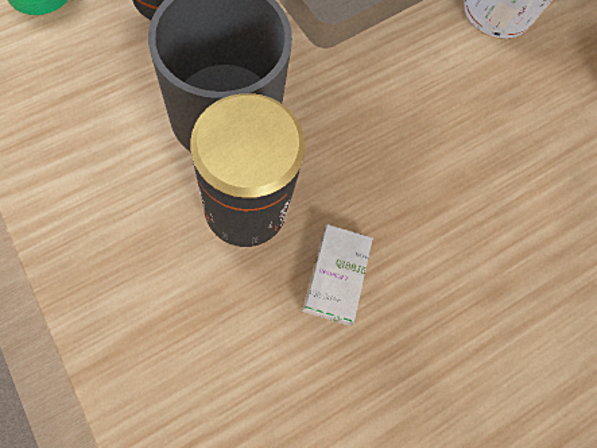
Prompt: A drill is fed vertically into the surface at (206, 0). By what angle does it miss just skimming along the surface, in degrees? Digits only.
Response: 0

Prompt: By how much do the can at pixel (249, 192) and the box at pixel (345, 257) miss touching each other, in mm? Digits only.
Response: 31

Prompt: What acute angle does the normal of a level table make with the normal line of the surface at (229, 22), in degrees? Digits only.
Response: 90

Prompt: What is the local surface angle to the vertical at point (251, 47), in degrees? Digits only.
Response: 0

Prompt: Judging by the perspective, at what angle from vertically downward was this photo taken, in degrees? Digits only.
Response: 18

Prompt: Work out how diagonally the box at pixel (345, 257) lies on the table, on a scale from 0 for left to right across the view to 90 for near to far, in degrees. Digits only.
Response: 75

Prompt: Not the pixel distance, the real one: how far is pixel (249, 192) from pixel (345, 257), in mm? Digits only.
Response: 127

